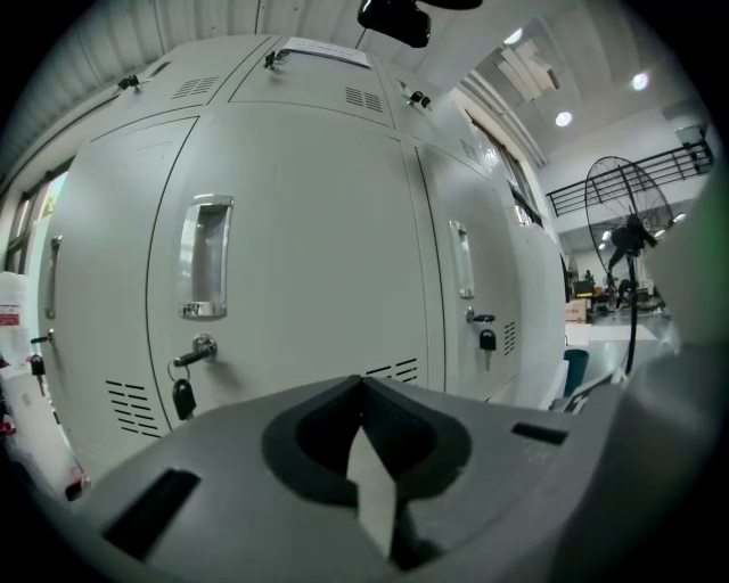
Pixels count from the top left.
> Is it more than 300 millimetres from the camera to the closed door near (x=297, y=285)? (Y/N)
N
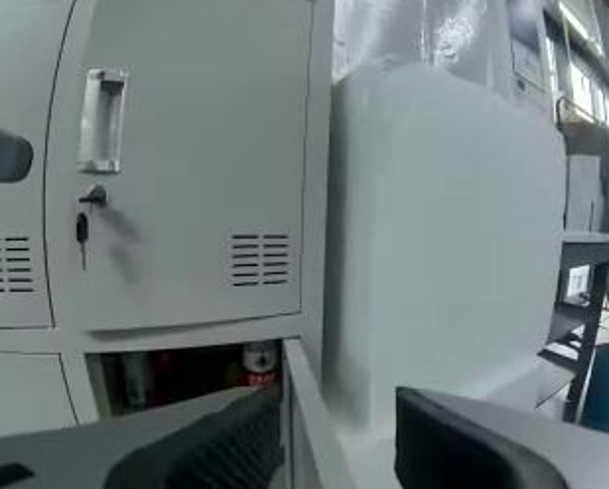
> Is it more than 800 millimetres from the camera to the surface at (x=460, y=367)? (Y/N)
N
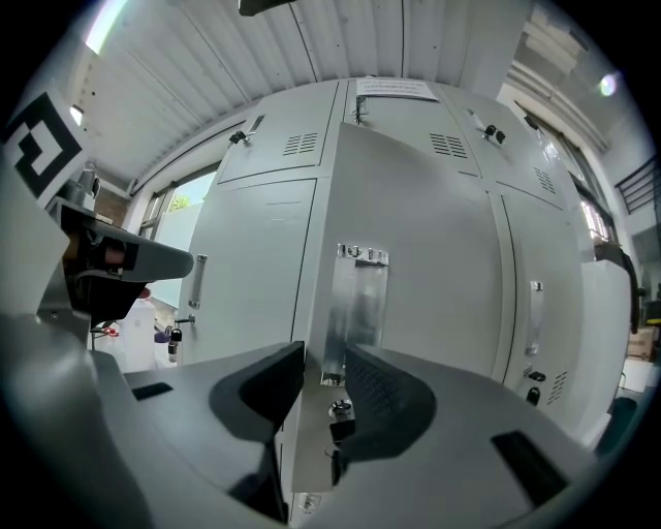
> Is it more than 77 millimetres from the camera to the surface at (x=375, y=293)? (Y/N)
Y
